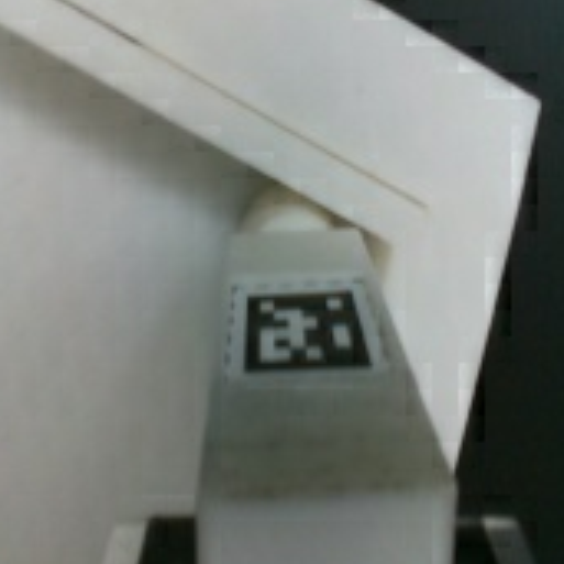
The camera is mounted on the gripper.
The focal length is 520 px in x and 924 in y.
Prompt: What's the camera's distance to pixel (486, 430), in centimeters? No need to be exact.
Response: ~16 centimeters

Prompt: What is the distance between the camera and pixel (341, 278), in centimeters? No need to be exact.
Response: ~9 centimeters

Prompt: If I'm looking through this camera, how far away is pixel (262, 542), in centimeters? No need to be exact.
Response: ~6 centimeters

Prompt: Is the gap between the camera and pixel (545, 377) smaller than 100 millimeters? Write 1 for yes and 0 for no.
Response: 0

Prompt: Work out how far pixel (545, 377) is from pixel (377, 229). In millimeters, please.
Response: ~73 millimeters

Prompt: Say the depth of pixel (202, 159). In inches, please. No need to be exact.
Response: ~6 inches

